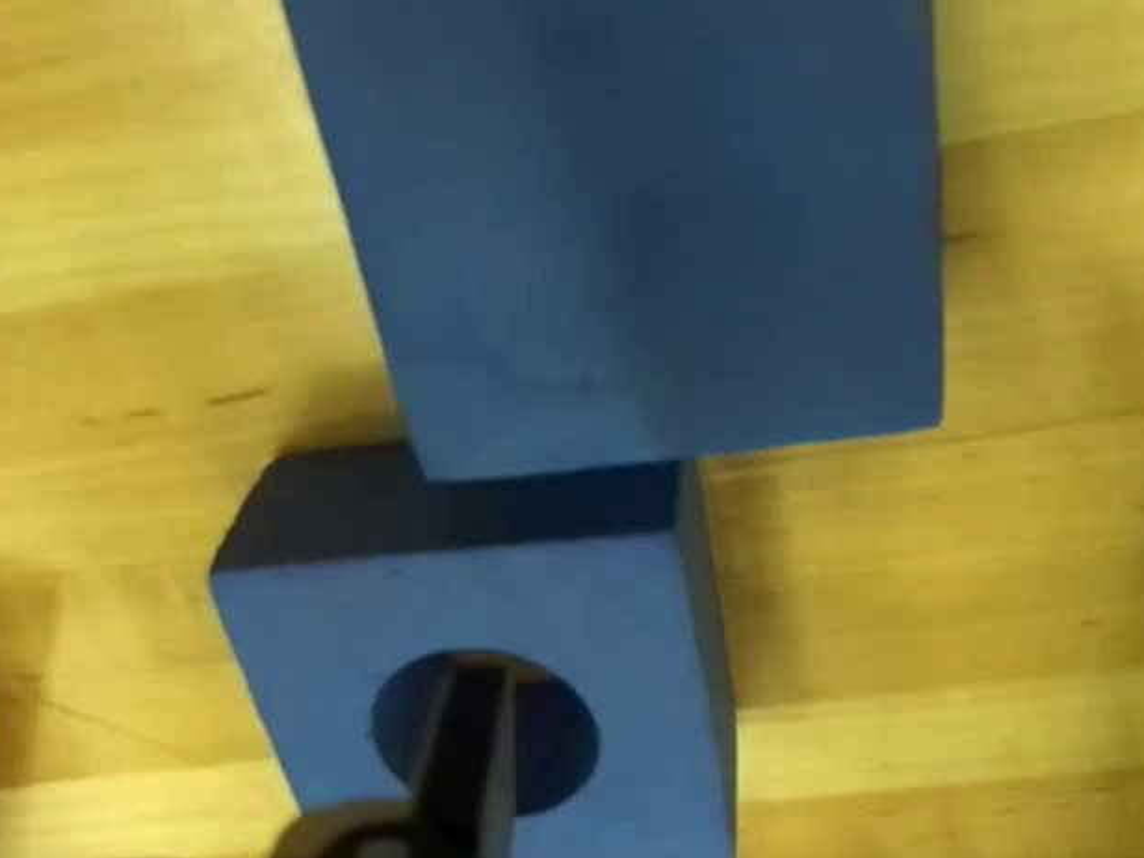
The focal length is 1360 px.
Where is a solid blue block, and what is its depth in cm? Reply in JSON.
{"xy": [623, 69], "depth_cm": 16.3}
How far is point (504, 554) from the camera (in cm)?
20.7
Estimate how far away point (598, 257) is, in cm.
17.6
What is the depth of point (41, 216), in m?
0.216
